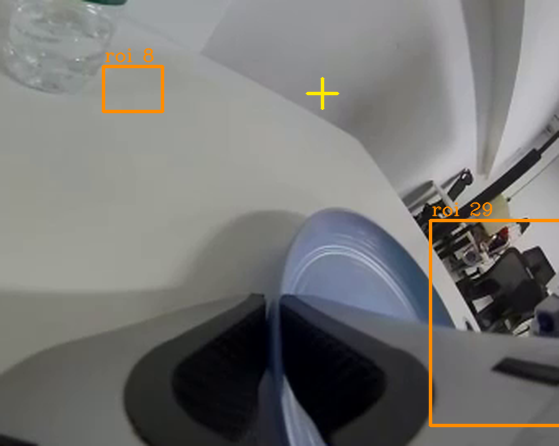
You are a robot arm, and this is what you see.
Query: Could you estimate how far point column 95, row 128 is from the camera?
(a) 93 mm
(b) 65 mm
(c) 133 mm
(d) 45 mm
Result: (c) 133 mm
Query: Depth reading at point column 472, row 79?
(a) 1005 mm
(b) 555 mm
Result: (a) 1005 mm
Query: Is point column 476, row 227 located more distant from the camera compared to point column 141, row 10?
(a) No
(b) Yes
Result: (b) Yes
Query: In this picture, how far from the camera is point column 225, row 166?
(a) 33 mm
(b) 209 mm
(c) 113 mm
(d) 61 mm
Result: (b) 209 mm
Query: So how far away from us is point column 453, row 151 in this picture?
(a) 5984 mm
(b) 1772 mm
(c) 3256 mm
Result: (b) 1772 mm
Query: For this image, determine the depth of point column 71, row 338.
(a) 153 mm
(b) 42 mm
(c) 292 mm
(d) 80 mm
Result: (d) 80 mm
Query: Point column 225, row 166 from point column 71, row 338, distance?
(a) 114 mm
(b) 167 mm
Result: (b) 167 mm
